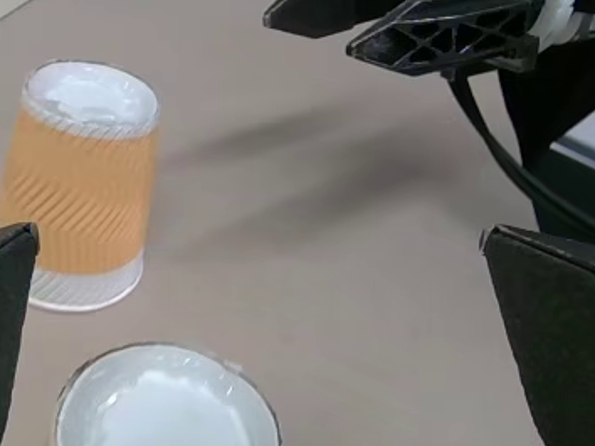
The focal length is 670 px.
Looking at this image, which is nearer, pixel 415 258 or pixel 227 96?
pixel 415 258

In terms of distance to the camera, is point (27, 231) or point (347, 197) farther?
point (347, 197)

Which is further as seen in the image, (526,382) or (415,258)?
(415,258)

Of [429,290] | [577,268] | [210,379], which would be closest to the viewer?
[577,268]

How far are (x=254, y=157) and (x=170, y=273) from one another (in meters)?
0.12

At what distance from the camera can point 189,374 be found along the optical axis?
161 mm

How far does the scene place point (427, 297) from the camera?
0.35m

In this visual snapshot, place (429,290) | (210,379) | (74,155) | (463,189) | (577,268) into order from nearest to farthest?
(577,268), (210,379), (74,155), (429,290), (463,189)

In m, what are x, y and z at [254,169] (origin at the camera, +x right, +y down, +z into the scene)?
(-0.026, -0.032, 0.398)

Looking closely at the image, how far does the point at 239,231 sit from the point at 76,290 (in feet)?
0.34

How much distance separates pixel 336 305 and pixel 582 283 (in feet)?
0.81

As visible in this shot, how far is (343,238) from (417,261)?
1.67 inches

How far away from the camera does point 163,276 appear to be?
30.2 centimetres

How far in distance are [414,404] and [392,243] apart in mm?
113

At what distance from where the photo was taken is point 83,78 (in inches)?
10.07

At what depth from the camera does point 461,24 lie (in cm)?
27.4

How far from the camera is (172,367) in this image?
160 millimetres

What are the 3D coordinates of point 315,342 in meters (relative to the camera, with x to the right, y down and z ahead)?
(0.007, 0.053, 0.301)

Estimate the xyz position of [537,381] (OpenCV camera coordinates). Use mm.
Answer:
(31, 20, 91)

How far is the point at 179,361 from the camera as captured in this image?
16.3cm

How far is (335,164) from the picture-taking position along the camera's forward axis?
0.43 meters

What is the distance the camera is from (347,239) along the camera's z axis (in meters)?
0.37

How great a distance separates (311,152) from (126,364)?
296mm
